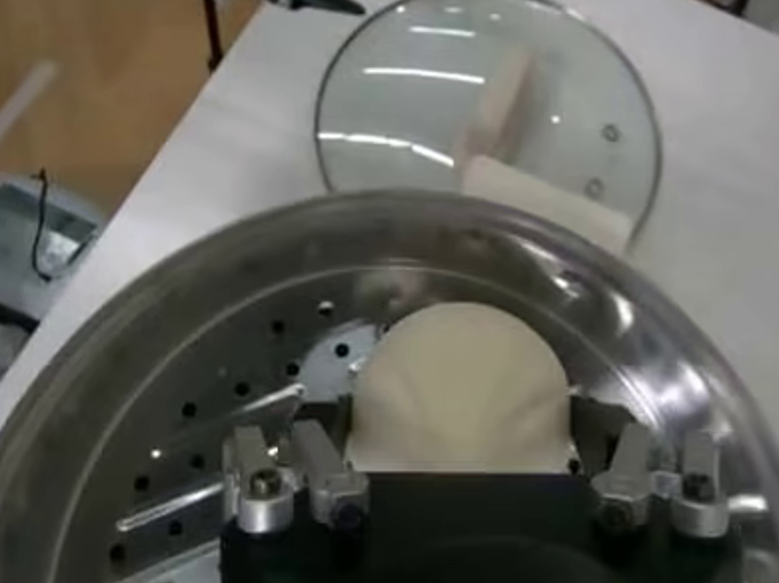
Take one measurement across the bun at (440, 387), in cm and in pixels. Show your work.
Real size ~ 7.6 cm
Edges: (354, 387), (568, 387)
Size in the image = 568 - 354 = 214 px
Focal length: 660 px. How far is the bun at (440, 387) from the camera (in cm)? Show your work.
Distance = focal length * real size / size in the image = 660 * 7.6 / 214 = 23.4 cm
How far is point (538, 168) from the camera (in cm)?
52.4
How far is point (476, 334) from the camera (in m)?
0.237
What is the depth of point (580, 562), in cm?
12.9
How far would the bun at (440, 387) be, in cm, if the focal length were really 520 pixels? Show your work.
Distance = focal length * real size / size in the image = 520 * 7.6 / 214 = 18.5 cm
